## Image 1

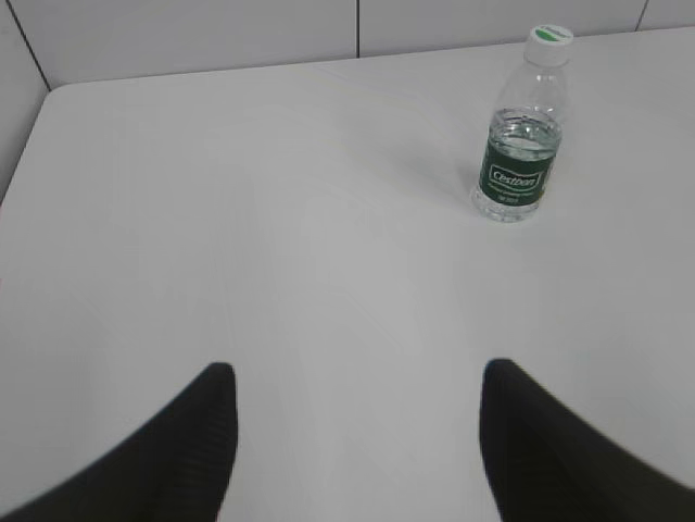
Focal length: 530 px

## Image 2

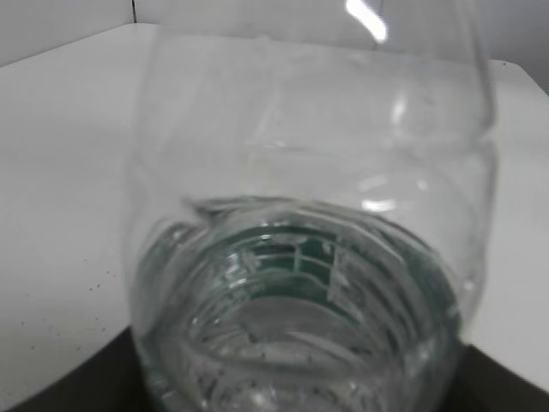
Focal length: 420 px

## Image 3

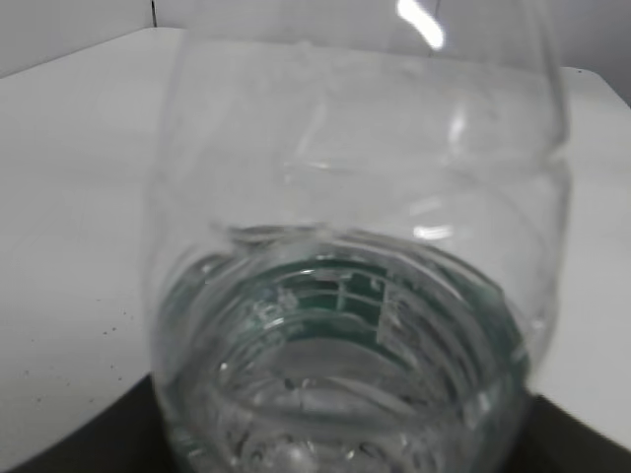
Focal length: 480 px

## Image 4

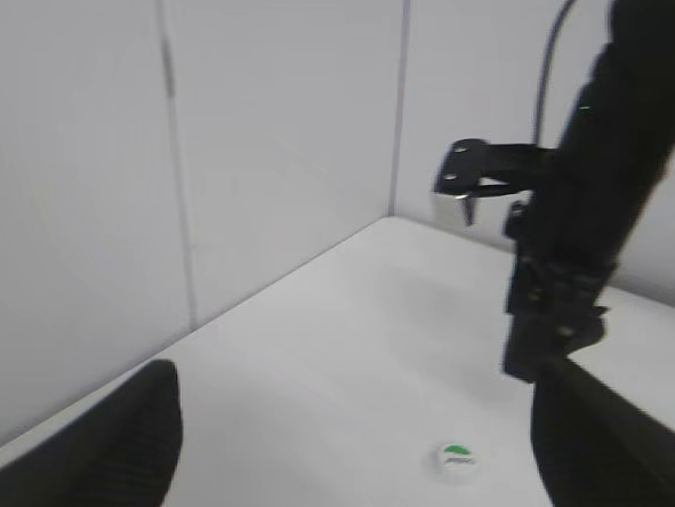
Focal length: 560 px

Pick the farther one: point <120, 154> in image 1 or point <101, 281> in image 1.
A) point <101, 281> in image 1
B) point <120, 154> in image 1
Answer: B
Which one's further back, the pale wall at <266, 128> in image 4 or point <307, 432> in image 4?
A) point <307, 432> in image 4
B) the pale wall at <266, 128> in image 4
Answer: B
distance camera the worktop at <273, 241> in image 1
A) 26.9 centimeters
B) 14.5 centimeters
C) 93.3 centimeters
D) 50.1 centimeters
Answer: D
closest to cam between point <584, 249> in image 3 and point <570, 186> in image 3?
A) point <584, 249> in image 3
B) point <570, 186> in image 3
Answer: A
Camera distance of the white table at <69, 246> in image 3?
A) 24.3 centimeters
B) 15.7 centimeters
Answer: A
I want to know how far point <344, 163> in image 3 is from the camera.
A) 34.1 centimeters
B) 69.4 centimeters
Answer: A
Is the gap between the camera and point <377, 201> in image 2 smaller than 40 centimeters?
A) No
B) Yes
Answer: B
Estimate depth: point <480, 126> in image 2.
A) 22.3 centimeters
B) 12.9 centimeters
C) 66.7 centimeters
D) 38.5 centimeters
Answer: D
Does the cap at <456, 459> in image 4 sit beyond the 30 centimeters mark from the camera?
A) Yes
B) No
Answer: A
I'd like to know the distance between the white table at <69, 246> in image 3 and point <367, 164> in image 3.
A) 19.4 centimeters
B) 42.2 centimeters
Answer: A
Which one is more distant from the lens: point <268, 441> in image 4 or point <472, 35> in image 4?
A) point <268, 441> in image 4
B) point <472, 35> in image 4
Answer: B
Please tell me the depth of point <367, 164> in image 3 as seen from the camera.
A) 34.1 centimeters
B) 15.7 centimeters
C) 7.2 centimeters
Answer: A
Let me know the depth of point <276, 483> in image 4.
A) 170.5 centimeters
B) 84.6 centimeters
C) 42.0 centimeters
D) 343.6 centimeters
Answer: C
